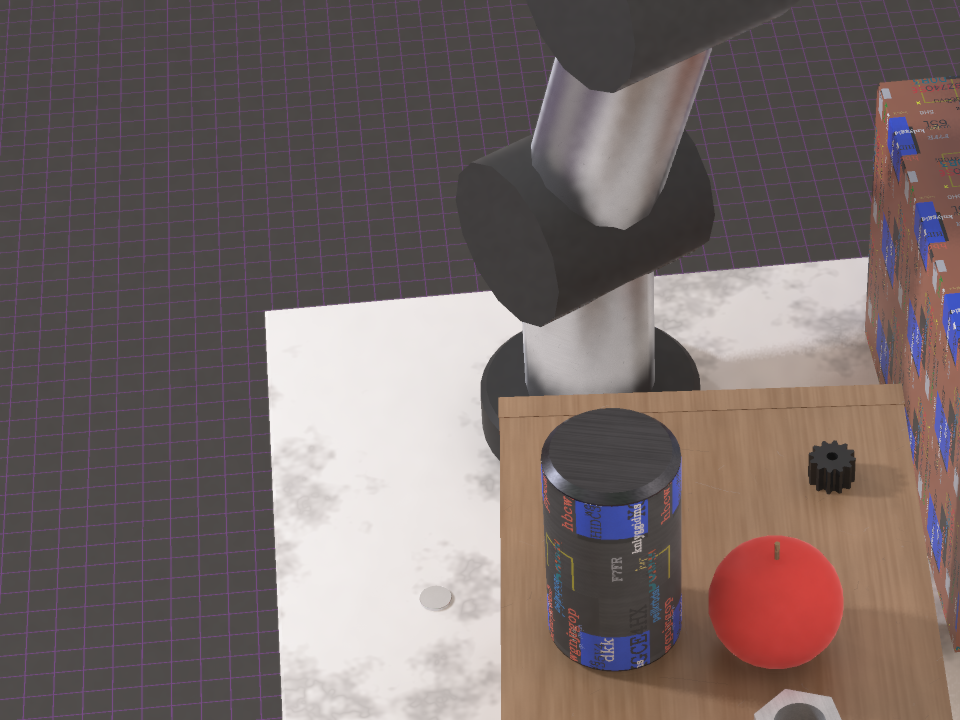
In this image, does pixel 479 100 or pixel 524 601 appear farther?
pixel 479 100

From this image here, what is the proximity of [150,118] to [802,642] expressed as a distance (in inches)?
91.86

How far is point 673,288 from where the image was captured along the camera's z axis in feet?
6.42

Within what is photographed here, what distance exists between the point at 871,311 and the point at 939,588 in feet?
0.73

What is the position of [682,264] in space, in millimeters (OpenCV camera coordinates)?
(231, -109, 3385)

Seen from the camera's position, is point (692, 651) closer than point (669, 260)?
Yes

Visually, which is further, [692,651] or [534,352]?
[534,352]

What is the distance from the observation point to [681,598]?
1.46 metres

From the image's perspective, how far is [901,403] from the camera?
1.59 meters

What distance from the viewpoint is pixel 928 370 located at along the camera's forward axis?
1.70 meters

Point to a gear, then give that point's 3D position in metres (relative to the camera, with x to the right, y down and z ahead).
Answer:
(831, 467), at (0.181, 0.055, 1.531)

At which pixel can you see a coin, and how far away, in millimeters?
(435,598), 1753 millimeters

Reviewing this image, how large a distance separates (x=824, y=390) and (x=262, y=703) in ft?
4.64

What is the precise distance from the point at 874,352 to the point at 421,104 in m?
1.81

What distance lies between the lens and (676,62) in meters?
1.55

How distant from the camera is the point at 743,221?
3.44 meters

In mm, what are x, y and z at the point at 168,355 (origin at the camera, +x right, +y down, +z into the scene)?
(-347, -5, 3310)

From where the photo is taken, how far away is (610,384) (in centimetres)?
179.1

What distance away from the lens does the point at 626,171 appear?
5.416 ft
